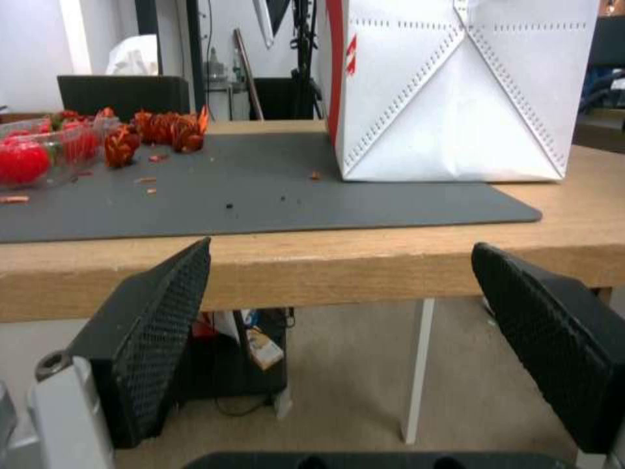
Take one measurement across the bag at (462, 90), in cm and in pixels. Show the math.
Physical span ≈ 20.0 cm
Endpoints: (341, 90), (581, 90)
Span in pixels = 581 − 341 = 240 px
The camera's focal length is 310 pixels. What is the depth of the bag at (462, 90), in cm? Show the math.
Depth = focal length × physical span / span in pixels = 310 × 20.0 / 240 = 25.8 cm
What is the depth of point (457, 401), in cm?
113.0
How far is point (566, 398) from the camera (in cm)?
7.7
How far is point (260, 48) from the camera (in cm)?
262.8
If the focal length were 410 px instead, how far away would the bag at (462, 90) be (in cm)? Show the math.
Depth = focal length × physical span / span in pixels = 410 × 20.0 / 240 = 34.2 cm
